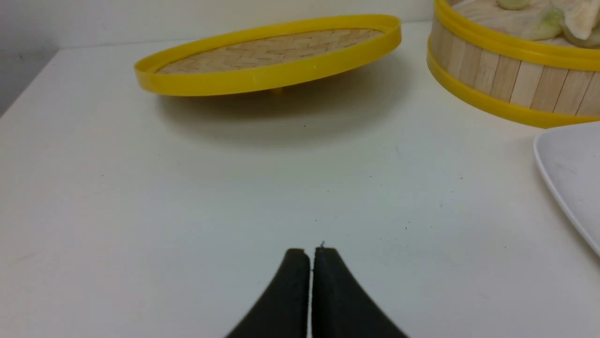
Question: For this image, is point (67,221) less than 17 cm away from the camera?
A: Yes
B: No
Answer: B: No

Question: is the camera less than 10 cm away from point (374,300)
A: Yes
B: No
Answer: B: No

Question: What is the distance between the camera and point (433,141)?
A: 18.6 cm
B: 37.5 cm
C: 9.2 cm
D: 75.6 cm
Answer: B: 37.5 cm

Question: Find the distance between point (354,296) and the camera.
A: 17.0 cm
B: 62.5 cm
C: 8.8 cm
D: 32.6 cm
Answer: C: 8.8 cm

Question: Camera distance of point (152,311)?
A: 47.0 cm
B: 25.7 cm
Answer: B: 25.7 cm

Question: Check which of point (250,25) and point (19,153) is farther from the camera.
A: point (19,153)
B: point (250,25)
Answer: B: point (250,25)

